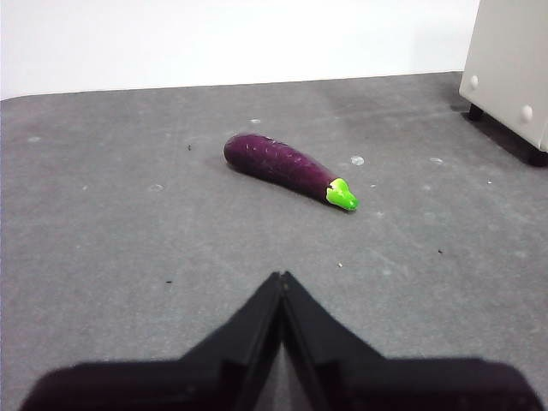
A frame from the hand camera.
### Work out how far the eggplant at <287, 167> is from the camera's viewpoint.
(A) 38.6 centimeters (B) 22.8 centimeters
A

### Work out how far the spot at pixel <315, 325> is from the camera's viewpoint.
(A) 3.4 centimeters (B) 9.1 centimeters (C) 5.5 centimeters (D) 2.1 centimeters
B

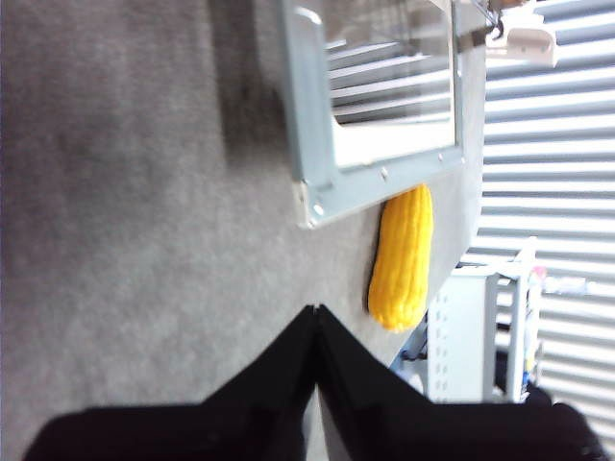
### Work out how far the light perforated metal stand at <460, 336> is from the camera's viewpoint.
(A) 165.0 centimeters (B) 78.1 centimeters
A

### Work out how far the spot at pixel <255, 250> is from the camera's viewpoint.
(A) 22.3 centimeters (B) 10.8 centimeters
A

